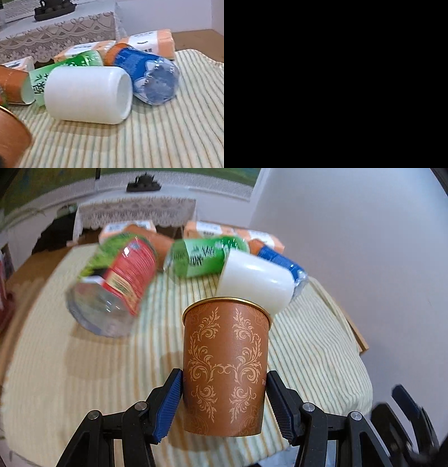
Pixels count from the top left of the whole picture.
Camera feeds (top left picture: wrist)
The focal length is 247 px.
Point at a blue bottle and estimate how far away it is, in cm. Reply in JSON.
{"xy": [152, 76], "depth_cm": 31.3}
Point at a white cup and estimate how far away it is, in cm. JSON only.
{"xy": [88, 94], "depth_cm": 28.3}
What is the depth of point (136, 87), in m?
0.32
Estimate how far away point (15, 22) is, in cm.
162.6
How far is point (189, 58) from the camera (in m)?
0.47
